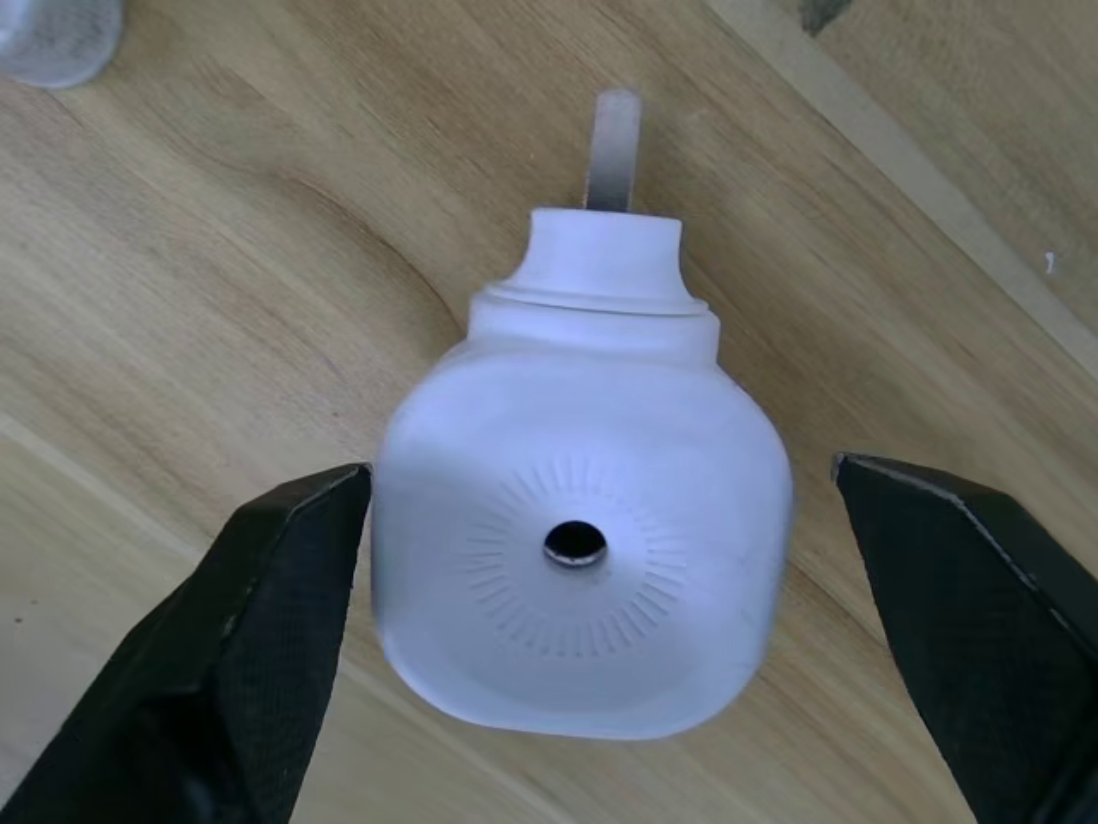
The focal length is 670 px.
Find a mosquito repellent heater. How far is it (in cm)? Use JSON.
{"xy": [585, 488], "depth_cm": 8.4}
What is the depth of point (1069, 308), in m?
0.119
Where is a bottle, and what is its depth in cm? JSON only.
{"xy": [59, 43], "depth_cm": 10.4}
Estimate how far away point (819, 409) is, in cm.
12.4
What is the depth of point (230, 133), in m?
0.113
